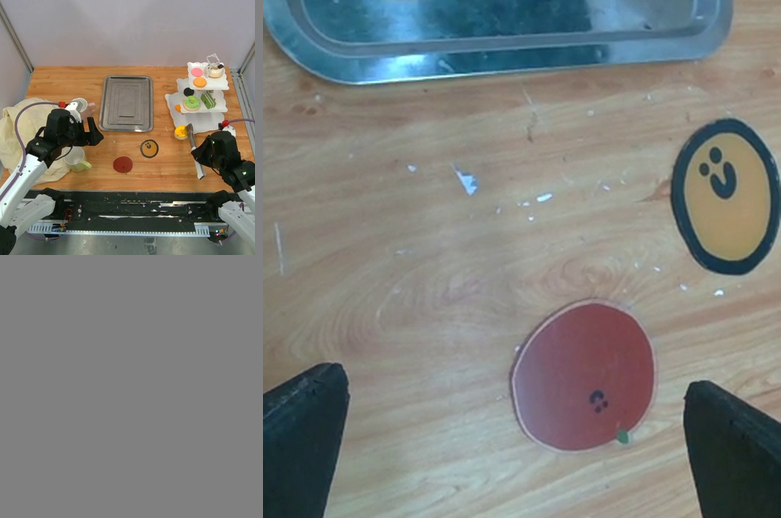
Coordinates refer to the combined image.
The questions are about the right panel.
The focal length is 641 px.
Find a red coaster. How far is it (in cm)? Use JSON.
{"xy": [584, 375], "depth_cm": 34.2}
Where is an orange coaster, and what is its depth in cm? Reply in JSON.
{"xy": [725, 194], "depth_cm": 37.8}
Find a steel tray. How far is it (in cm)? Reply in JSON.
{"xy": [485, 27], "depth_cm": 31.3}
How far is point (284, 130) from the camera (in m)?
0.278
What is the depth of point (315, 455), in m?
0.127
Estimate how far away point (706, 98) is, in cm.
37.2
